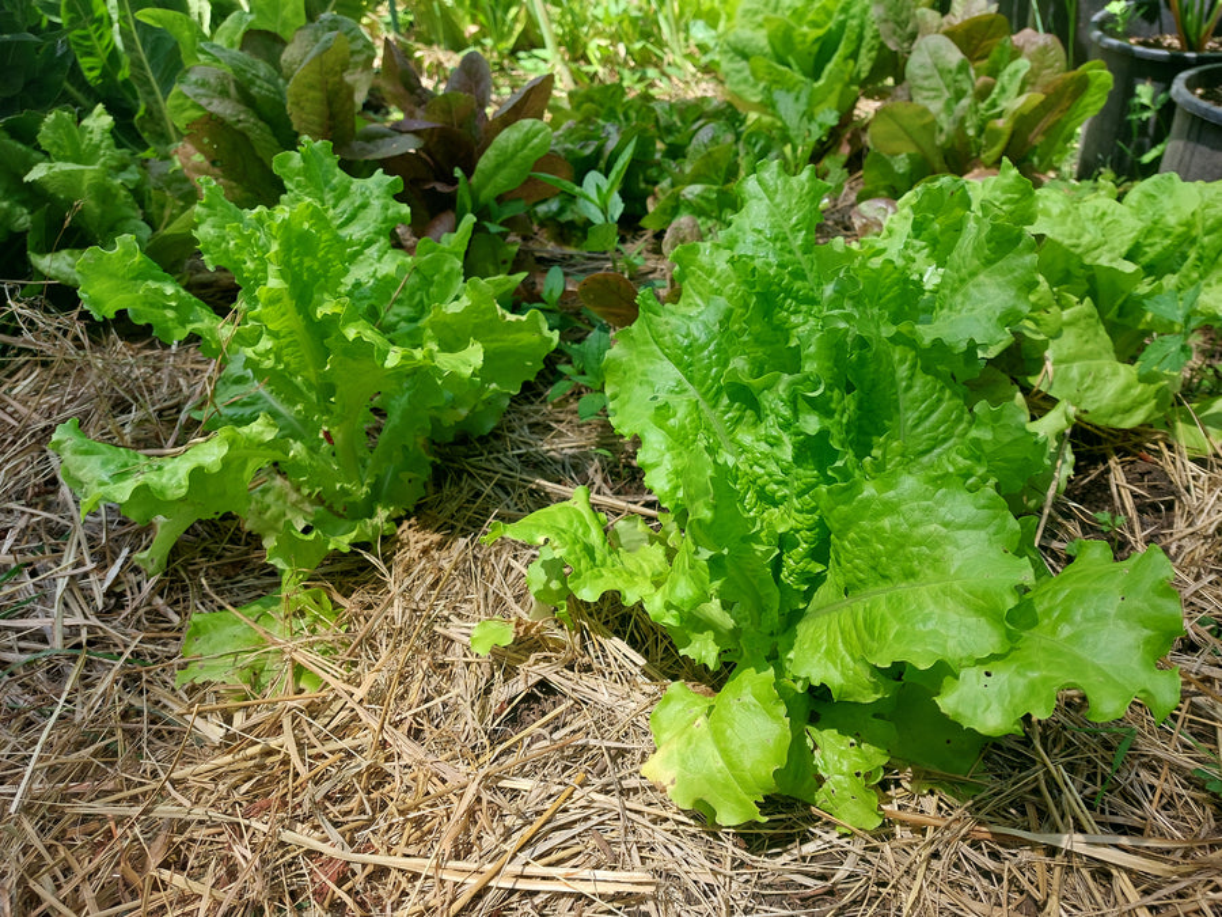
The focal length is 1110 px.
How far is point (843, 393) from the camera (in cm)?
58.9
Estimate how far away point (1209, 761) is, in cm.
57.2
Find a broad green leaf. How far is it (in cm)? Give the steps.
Location: (1080, 645)
Opposite edges: (952, 716), (1172, 591)
Apparent span = sqrt((1172 - 952)^2 + (716 - 591)^2) = 253 px
True span ≈ 11.5 cm
Depth = focal length * true span / apparent span = 1110 * 11.5 / 253 = 50.5 cm
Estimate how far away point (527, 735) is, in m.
0.615
